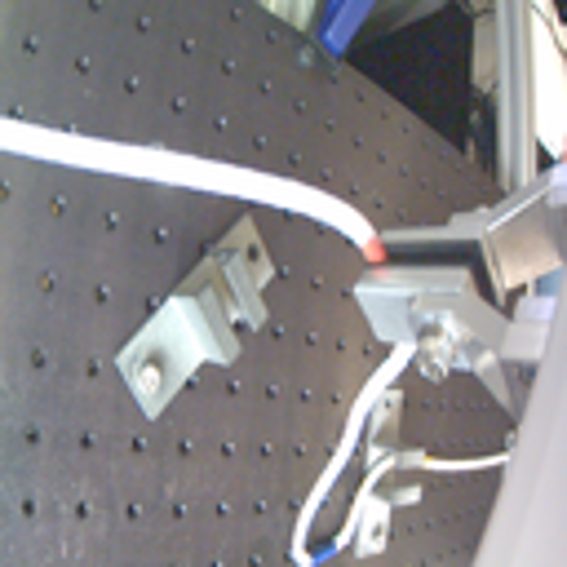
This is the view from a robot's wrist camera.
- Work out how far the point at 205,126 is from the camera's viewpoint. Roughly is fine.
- around 0.23 meters
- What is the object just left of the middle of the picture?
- A bent metal bracket
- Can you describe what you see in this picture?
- A dark surface with rows of small holes holds metal brackets, while a gripper at the right has a white cable with a reddish end between its jaws.
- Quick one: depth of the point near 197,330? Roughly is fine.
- around 0.22 meters
